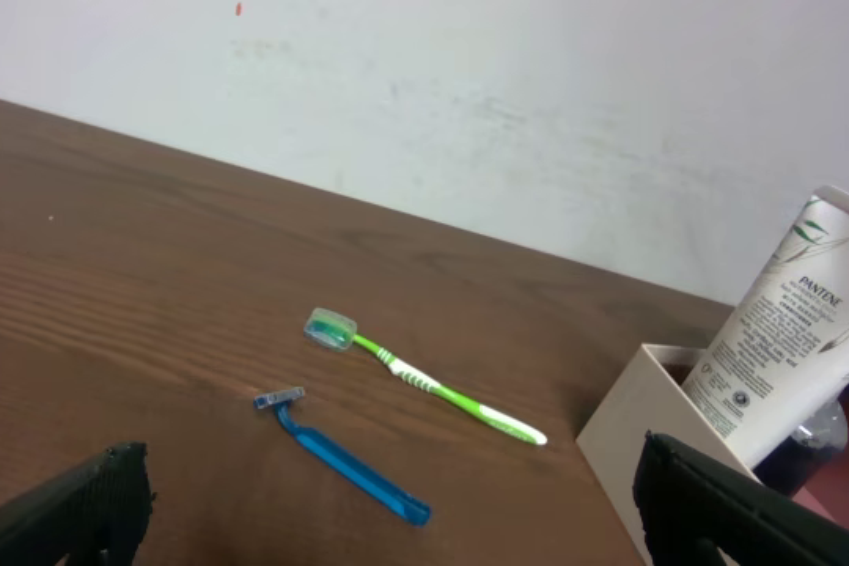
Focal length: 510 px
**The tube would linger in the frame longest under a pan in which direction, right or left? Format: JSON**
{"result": "right"}

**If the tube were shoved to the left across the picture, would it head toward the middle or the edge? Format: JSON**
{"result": "the middle"}

